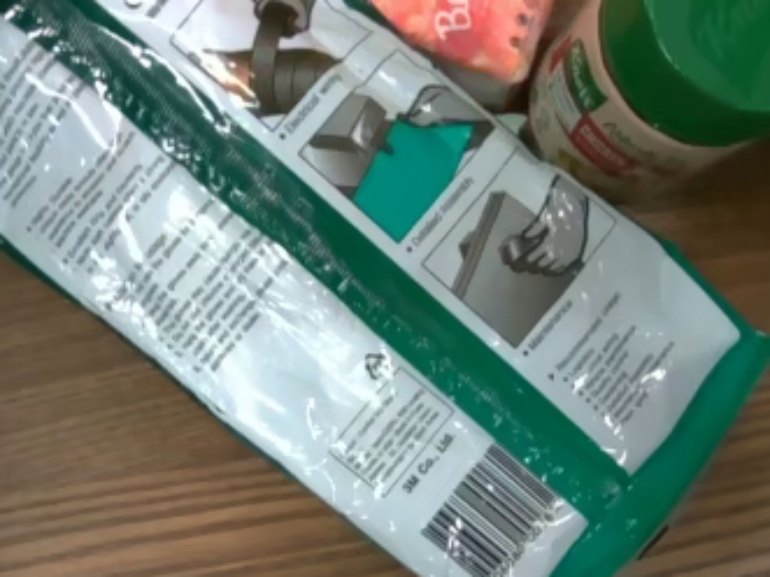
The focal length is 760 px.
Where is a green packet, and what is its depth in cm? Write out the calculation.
Position in the image: (177, 122)
Opposite edges: (172, 375), (429, 68)
Size in pixels = √((429 − 172)² + (375 − 68)²) = 400 px
Physical size ≈ 11.9 cm
Depth = focal length × physical size ÷ size in pixels = 760 × 11.9 ÷ 400 = 22.6 cm
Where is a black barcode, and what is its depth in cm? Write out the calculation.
Position in the image: (492, 517)
Opposite edges: (455, 562), (529, 472)
Size in pixels = √((529 − 455)² + (562 − 472)²) = 117 px
Physical size ≈ 3.6 cm
Depth = focal length × physical size ÷ size in pixels = 760 × 3.6 ÷ 117 = 23.4 cm
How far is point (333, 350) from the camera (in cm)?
22.2
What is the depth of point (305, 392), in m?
0.224
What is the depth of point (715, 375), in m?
0.240
